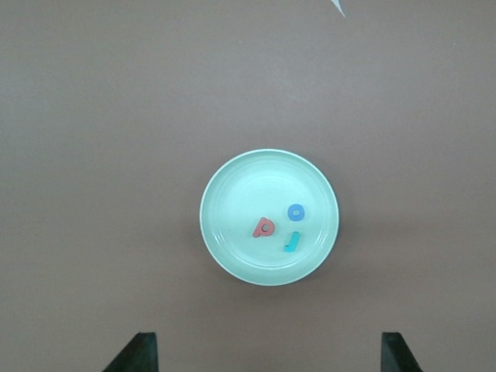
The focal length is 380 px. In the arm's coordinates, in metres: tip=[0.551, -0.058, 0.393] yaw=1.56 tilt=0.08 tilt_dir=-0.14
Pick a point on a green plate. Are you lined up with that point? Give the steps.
Green plate: pixel (268, 207)
Going straight down, the gripper lands at: (290, 194)
Offset right in the image ~ -0.033 m
Offset up in the image ~ -0.017 m
Image right, in the arm's axes = (cos(yaw), sin(yaw)) = (cos(1.56), sin(1.56)) = (0.011, 1.000)
Image up, in the arm's axes = (-sin(yaw), cos(yaw)) = (-1.000, 0.011)
Move = offset right * image right + offset up * image up = -0.033 * (0.011, 1.000) + (-0.017) * (-1.000, 0.011) = (0.017, -0.033) m
Goal = tip + move = (0.551, -0.058) + (0.017, -0.033) = (0.568, -0.091) m
Distance to move = sqrt(0.017**2 + (-0.033)**2) = 0.037 m
Lined up (within 0.02 m)? 0.037 >= 0.02, so no
